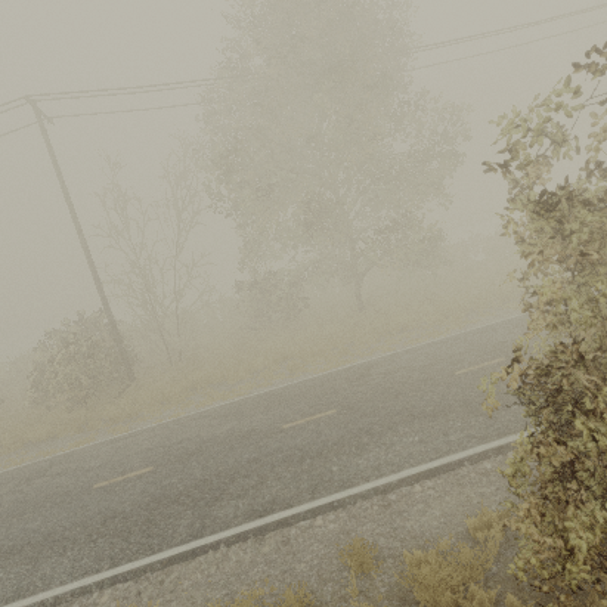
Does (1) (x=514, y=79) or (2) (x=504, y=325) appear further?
(1) (x=514, y=79)

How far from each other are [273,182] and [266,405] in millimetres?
8853

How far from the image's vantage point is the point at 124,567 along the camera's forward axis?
8488mm

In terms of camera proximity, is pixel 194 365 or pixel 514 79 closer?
pixel 194 365

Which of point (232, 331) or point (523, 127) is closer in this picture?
point (523, 127)

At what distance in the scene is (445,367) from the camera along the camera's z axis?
13.6 m

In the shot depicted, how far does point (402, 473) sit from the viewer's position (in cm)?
914

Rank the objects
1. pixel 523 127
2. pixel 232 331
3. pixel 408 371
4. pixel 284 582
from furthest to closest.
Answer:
pixel 232 331, pixel 408 371, pixel 284 582, pixel 523 127

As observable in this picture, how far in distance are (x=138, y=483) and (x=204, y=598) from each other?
4.67 m

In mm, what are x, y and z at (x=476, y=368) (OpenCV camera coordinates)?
(4822, 1847, 12901)

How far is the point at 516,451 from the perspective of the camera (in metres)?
5.45

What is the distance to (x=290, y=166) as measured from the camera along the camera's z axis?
2070cm

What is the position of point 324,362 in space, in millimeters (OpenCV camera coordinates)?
(810, 2309, 17843)

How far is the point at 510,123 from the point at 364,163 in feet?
47.4

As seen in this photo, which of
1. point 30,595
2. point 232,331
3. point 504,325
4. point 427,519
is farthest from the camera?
point 232,331

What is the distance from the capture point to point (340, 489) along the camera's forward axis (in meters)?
9.13

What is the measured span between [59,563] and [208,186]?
13.6 meters

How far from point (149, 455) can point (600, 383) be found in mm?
11415

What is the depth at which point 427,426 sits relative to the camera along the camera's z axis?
10573mm

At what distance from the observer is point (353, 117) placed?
1854 centimetres

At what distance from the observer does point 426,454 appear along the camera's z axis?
955 centimetres

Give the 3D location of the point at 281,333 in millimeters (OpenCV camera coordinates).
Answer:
(-1070, 1559, 23541)
